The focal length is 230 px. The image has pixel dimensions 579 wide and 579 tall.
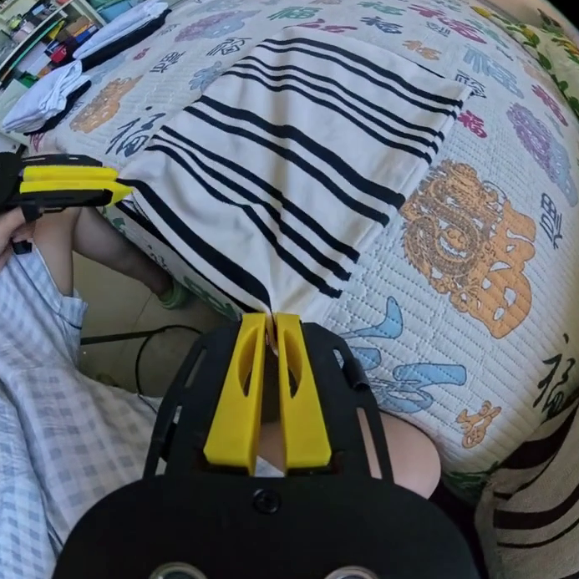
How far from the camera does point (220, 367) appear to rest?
82mm

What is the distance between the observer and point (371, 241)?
21.4cm

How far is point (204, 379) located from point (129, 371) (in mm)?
1005

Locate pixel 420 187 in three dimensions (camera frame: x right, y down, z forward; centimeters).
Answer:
(14.1, -11.2, 22.2)

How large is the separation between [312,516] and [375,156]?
11.08 inches

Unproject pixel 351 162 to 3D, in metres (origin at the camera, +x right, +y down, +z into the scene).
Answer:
(0.065, -0.132, 0.223)

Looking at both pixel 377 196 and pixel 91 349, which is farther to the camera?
pixel 91 349

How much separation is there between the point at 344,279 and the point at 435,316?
97 millimetres

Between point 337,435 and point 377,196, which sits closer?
point 337,435

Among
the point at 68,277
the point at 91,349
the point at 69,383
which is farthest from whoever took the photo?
the point at 91,349

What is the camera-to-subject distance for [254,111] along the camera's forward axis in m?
0.243

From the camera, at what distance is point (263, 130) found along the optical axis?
23.8 centimetres

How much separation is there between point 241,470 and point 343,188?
0.234m

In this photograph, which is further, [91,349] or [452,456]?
[91,349]

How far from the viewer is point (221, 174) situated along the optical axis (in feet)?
0.761

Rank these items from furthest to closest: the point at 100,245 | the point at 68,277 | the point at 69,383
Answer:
the point at 100,245 > the point at 68,277 > the point at 69,383

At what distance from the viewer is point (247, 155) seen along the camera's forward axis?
235 mm

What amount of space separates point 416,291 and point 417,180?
0.117 meters

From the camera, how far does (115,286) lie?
0.844 metres

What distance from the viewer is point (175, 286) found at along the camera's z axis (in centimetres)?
70.1

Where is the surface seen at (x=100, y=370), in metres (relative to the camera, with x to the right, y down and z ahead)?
(-0.858, 0.344, 0.800)

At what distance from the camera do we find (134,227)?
0.946 feet

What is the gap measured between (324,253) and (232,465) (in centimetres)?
18.3
